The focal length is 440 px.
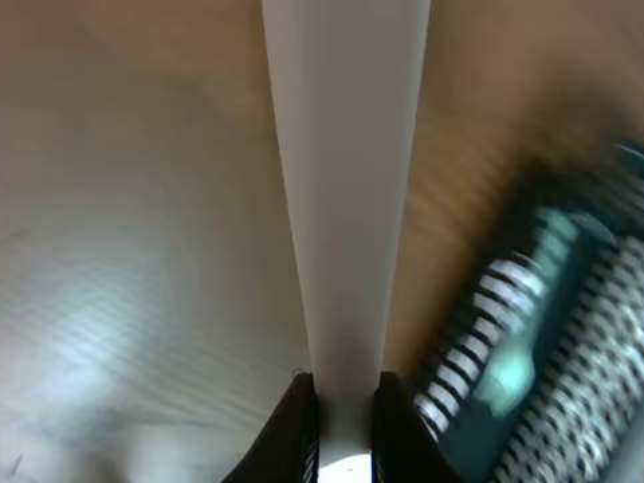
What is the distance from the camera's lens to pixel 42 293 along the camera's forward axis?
24.8 centimetres

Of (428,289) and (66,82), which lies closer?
(66,82)

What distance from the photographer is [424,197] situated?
11.68 inches

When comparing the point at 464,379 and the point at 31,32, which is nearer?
the point at 31,32

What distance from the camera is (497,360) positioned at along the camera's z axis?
320mm

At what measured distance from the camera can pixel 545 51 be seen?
0.302 m

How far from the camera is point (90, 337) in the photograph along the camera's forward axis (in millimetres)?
258

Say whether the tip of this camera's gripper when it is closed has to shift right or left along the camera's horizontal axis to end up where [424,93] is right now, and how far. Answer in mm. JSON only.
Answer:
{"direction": "right", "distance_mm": 66}

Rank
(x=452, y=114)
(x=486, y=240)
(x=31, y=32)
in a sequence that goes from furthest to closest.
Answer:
(x=486, y=240) → (x=452, y=114) → (x=31, y=32)

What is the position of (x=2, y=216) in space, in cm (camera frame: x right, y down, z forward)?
(-17.2, -1.3, 23.7)

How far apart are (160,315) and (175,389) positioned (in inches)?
1.94

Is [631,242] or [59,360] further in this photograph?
[631,242]

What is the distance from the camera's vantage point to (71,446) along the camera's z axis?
0.871 feet

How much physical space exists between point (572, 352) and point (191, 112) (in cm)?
31.5

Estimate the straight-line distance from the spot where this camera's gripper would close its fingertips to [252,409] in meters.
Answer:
0.216

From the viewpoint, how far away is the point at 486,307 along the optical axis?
31.6 cm

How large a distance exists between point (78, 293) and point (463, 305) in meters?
0.251

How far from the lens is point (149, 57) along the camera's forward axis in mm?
242

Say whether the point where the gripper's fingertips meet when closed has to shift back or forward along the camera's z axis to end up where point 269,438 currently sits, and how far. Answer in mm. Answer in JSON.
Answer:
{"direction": "back", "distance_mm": 30}

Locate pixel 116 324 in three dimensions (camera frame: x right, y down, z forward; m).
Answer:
(-0.122, 0.049, 0.261)

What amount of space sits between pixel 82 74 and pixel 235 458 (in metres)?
0.252

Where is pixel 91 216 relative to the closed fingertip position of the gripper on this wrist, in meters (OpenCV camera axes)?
(-0.131, -0.048, 0.153)

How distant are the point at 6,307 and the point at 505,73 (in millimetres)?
343

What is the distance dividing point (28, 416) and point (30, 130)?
0.163 meters

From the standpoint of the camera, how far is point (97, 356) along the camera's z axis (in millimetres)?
261

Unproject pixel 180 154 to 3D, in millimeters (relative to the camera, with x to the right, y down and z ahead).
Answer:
(-81, -50, 254)

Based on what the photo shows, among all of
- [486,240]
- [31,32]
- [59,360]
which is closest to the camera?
[31,32]
